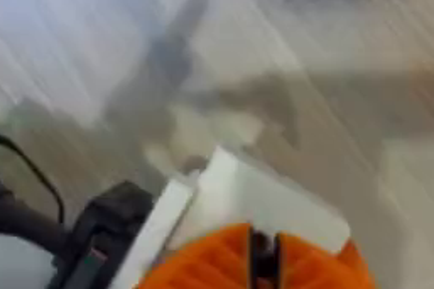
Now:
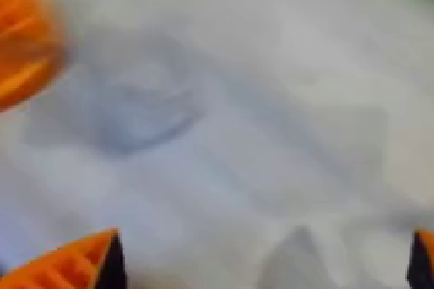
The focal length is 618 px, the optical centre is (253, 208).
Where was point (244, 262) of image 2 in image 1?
out of view
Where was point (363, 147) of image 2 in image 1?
out of view
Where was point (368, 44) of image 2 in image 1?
out of view
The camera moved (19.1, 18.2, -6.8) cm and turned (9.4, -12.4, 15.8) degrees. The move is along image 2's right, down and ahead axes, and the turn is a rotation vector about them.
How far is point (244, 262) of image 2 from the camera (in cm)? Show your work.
Same point in image 1: out of view, so can't triangulate
Estimated depth ≈ 42.3 cm
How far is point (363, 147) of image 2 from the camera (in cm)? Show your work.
Same point in image 1: out of view, so can't triangulate
Estimated depth ≈ 40.1 cm
